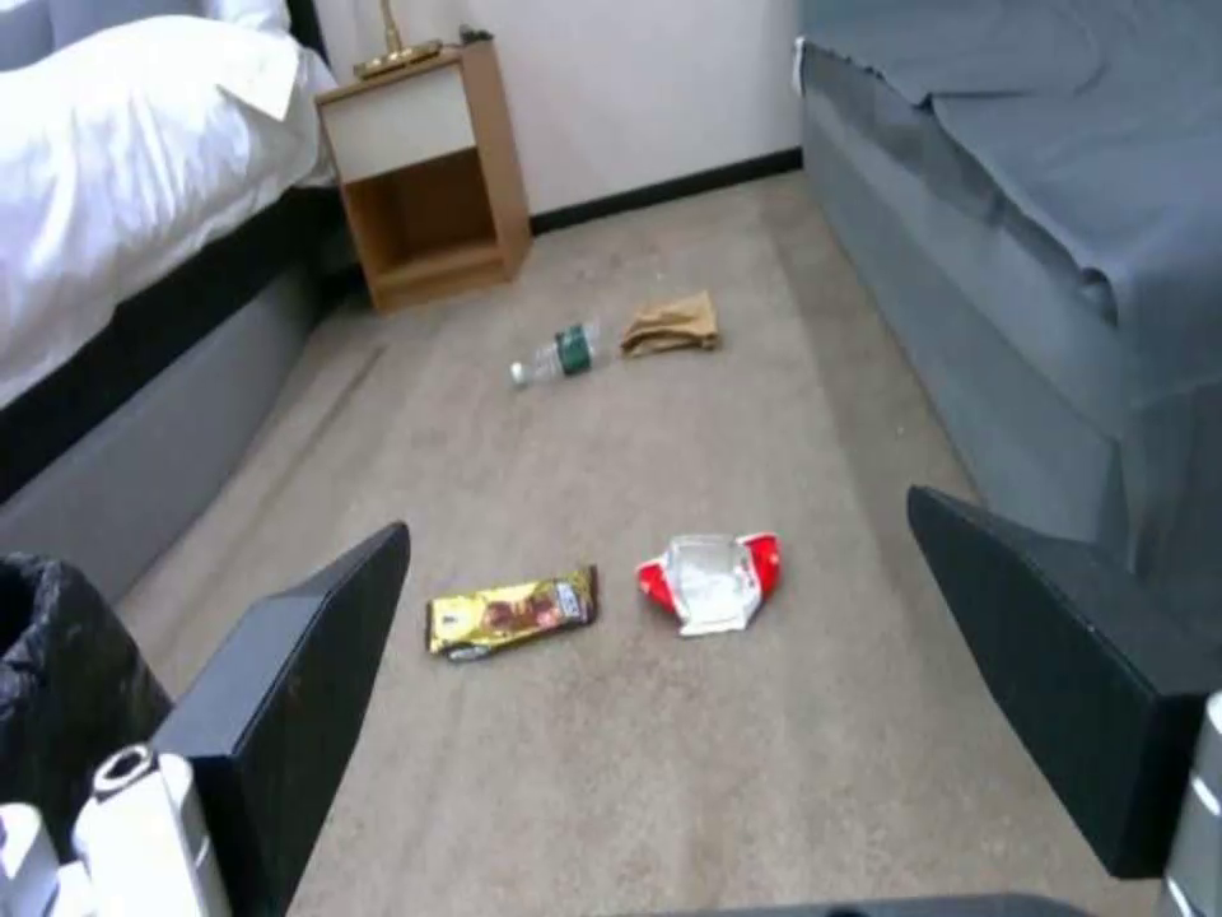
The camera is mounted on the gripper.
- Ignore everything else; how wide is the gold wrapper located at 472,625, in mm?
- 65 mm.
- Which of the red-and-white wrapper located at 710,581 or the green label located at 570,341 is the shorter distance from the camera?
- The red-and-white wrapper.
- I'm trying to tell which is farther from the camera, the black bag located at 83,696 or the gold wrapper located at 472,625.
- The gold wrapper.
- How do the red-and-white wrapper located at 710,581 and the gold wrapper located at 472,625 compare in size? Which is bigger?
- The gold wrapper.
